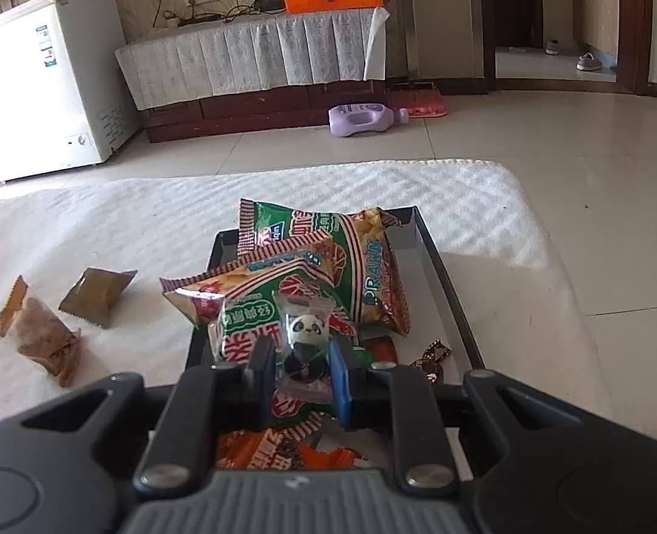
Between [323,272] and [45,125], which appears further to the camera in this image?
[45,125]

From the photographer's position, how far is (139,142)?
6.890ft

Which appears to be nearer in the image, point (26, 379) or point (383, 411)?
point (383, 411)

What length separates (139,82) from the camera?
6.066ft

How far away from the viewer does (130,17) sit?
200.9 centimetres

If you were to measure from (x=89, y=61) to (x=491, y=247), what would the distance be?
2.039 meters

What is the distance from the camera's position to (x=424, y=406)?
0.263ft

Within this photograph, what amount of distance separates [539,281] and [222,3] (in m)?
2.226

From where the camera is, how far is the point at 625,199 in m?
1.224

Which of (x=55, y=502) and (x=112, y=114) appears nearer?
(x=55, y=502)

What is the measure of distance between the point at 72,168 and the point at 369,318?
2.205 m

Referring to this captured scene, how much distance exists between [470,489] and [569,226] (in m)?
1.294

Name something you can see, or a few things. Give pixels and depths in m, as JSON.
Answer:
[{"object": "tray", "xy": [444, 282], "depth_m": 0.299}, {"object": "green bags", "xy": [323, 270], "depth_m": 0.264}, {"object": "brown packet", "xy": [97, 291], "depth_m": 0.364}, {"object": "panda", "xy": [305, 333], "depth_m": 0.139}]

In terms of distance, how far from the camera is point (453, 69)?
6.766 ft

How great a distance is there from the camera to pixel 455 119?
1849 millimetres

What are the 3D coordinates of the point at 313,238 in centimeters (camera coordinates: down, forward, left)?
(-1.9, 29.9, 1.0)

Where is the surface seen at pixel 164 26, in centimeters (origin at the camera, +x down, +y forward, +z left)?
(-127.5, 204.9, 86.4)

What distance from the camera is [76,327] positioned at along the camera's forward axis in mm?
361
